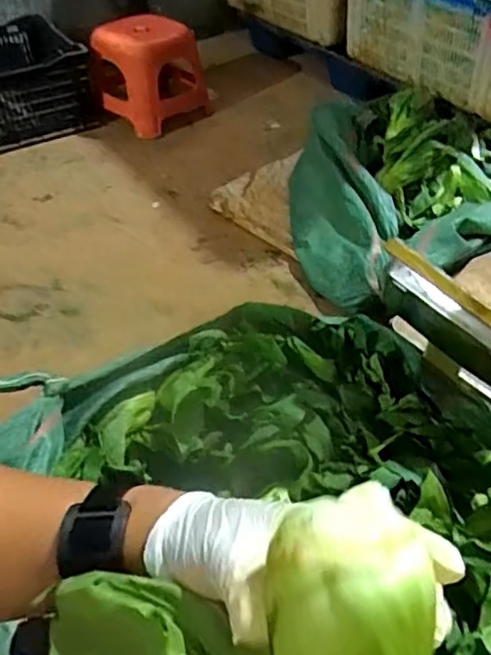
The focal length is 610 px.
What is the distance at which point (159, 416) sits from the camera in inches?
36.26

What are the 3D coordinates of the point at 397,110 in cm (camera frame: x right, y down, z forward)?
(39.1, -55.9, 149.3)

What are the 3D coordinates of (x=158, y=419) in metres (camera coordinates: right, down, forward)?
(-0.126, 0.133, 0.921)

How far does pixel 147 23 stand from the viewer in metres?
1.709

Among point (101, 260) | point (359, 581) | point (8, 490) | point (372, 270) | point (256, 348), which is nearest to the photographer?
point (359, 581)

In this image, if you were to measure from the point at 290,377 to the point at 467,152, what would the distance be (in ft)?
3.090

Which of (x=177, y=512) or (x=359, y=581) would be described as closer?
(x=359, y=581)

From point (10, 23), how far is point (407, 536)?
1.990 metres

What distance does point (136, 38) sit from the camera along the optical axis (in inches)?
65.19

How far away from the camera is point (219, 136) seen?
5.896 ft

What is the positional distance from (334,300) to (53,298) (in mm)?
593

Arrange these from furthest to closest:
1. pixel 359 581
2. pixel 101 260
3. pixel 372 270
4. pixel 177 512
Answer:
1. pixel 101 260
2. pixel 372 270
3. pixel 177 512
4. pixel 359 581

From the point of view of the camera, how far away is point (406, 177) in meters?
1.410

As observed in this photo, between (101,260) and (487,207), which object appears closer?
(487,207)

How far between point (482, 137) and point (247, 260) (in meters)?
0.730

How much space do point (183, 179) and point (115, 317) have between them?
22.34 inches

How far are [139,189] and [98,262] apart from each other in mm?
325

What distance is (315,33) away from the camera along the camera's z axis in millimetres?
1991

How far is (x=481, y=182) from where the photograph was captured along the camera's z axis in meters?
1.402

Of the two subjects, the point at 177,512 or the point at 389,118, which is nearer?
the point at 177,512

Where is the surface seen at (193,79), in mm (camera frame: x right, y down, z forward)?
(-154, -740, 1773)

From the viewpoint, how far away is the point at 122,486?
366 mm

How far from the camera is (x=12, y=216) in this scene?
1475mm
